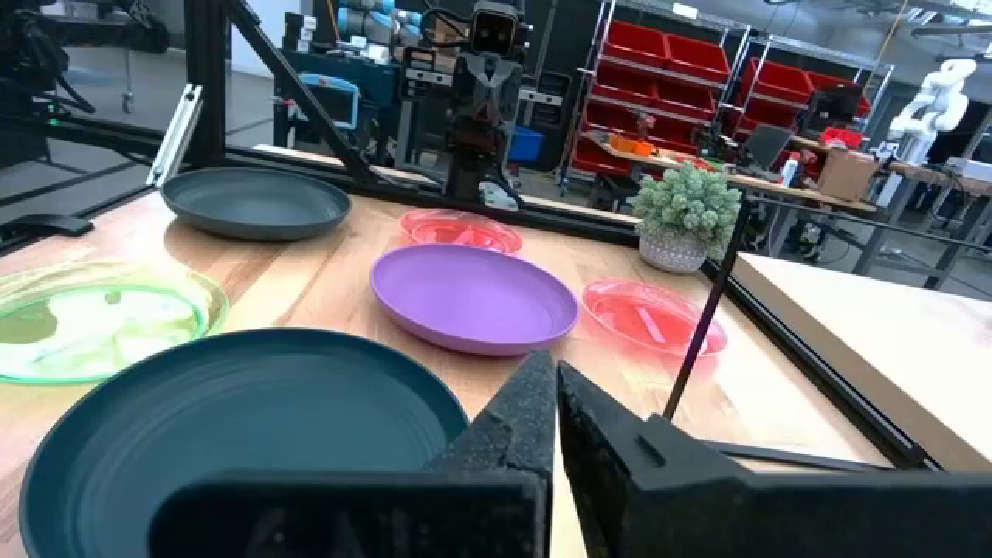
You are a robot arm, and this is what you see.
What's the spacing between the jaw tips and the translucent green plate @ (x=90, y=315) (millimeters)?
386
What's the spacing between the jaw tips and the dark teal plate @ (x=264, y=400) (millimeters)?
245
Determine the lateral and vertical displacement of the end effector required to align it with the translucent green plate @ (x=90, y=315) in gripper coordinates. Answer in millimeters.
left by 300, down by 90
